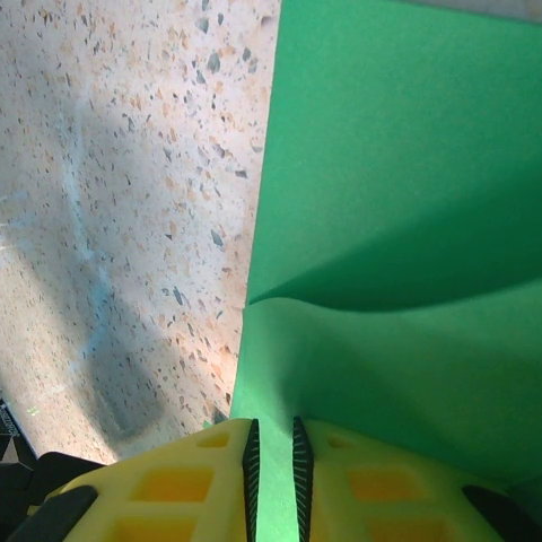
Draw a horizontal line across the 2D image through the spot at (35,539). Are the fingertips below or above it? above
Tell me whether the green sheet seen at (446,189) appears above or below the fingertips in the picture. above
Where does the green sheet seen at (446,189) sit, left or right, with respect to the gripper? right
